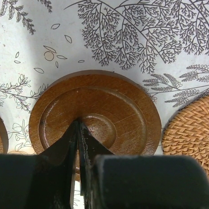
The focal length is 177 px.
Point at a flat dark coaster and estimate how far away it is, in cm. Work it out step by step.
Location: (113, 101)
Edge pixels: (31, 113), (159, 114)
Apparent size = sqrt((159 - 31)**2 + (114 - 113)**2) = 128 px
Physical size ~ 10.0 cm
Depth = focal length * physical size / apparent size = 177 * 10.0 / 128 = 13.8 cm
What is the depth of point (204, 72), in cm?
12.8
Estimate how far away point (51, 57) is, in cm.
13.2
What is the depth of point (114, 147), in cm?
15.2
